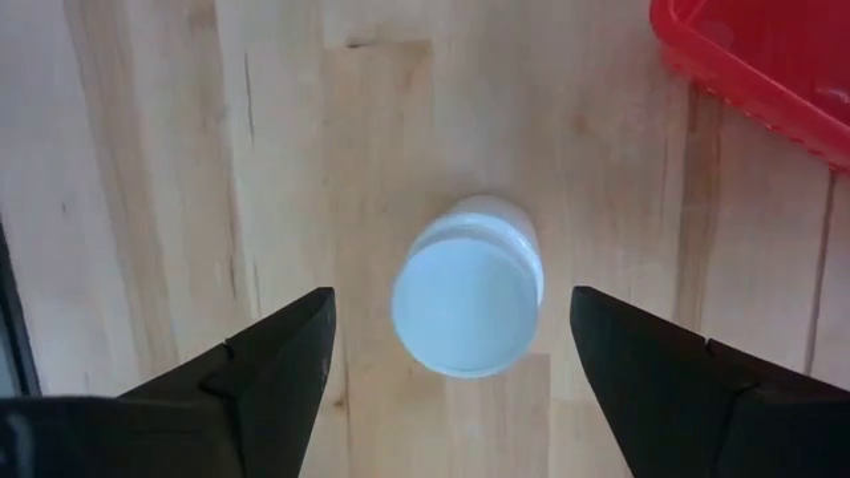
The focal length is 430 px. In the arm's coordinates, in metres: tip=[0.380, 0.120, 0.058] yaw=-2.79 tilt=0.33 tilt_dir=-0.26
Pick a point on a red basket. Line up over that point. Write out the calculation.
Red basket: pixel (760, 48)
Where the gripper would land: (465, 309)
Gap right in the picture ≈ 0.082 m
Gap up in the picture ≈ 0.072 m
Picture right, in the arm's axes = (cos(yaw), sin(yaw)) = (cos(-2.79), sin(-2.79)) = (-0.939, -0.344)
Picture up, in the arm's axes = (-sin(yaw), cos(yaw)) = (0.344, -0.939)
Move = gap right * picture right + gap up * picture up = 0.082 * (-0.939, -0.344) + 0.072 * (0.344, -0.939) = (-0.052, -0.096) m
New position = tip + move = (0.380, 0.120) + (-0.052, -0.096) = (0.328, 0.024) m
Length of the move = sqrt((-0.052)^2 + (-0.096)^2) = 0.109 m
Already lined up (within 0.02 m)? 0.109 >= 0.02, so no
